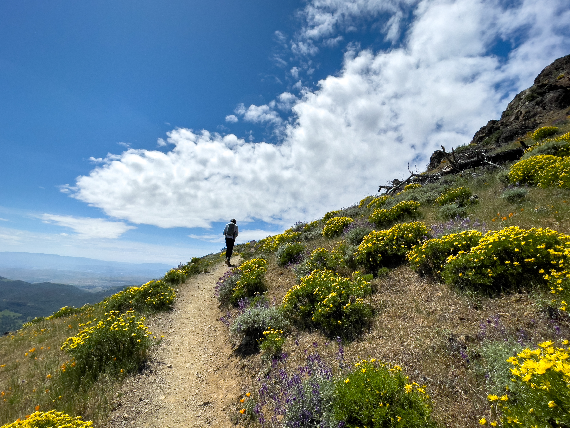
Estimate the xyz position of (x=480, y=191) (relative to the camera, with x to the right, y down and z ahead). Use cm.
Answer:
(909, -103, 1072)

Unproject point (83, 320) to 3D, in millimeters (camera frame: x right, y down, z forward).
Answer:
(-9040, 4749, 10328)

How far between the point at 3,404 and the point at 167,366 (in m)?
3.33

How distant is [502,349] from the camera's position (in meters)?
3.01

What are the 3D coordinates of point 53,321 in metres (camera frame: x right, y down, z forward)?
(-12.08, 5.61, 12.05)

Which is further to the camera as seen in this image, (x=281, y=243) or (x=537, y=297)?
(x=281, y=243)

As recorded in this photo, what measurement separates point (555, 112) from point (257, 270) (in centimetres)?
3775

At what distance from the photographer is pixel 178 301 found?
11.2m

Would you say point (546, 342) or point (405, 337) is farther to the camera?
point (405, 337)

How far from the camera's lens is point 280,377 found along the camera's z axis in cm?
471

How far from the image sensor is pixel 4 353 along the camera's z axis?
855 centimetres

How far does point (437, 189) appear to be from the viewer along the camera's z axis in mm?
13570

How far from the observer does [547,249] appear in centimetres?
405

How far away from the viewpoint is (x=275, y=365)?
5.19 m

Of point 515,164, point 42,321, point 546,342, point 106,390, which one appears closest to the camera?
point 546,342

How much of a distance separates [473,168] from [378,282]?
15122 millimetres

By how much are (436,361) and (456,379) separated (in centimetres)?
37

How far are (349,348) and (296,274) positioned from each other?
191 inches

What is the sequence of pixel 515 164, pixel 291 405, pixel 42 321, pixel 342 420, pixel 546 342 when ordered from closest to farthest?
pixel 546 342
pixel 342 420
pixel 291 405
pixel 515 164
pixel 42 321

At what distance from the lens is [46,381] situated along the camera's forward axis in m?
5.79

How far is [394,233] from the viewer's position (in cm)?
750

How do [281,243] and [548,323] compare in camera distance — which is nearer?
[548,323]

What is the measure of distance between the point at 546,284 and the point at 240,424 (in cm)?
588
